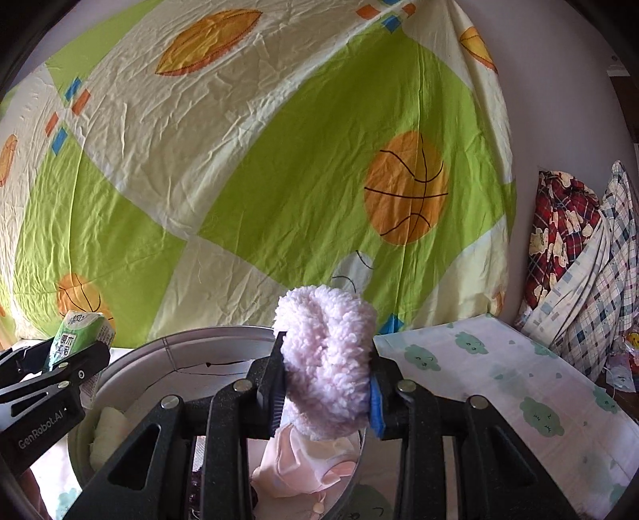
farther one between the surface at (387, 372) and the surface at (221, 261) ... the surface at (221, 261)
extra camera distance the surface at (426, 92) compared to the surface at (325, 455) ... 0.147m
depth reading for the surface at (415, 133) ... 0.290m
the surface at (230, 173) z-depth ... 0.262m
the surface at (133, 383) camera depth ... 0.207m
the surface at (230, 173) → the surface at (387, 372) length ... 0.271m
